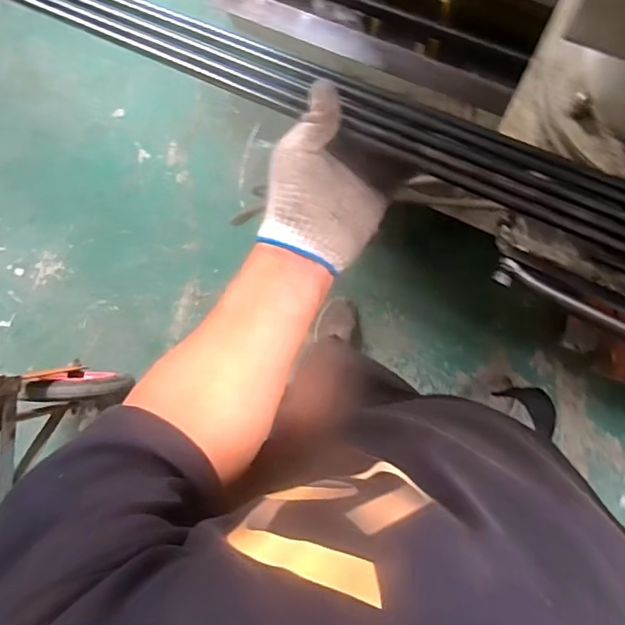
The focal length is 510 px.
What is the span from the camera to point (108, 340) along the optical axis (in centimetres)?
174.6

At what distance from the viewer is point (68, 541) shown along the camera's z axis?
0.965ft

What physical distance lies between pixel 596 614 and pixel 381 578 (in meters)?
0.101

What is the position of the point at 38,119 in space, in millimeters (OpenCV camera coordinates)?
(-960, -688, 1768)

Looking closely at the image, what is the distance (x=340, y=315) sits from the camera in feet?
4.866

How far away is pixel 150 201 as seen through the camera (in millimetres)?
1679

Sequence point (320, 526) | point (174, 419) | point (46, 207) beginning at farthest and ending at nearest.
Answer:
point (46, 207)
point (174, 419)
point (320, 526)

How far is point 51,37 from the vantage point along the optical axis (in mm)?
1761

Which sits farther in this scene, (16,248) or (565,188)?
(16,248)

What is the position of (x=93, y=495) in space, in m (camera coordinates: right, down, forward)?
(-0.135, 0.111, 0.336)

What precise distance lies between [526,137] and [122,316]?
1.399m

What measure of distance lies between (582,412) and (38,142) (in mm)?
1927

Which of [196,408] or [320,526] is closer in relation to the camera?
[320,526]

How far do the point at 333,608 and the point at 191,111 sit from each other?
65.21 inches

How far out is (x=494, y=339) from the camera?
1416 millimetres

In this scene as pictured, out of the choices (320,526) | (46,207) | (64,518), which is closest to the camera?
(320,526)

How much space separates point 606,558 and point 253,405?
0.249 meters

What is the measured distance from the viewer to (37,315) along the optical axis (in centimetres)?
177.1

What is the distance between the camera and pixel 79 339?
5.710 ft

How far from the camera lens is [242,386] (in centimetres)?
40.0

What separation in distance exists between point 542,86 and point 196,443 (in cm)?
78.0

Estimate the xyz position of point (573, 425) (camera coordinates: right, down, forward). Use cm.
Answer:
(70.7, 29.5, 136.9)

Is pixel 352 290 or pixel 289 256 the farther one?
pixel 352 290
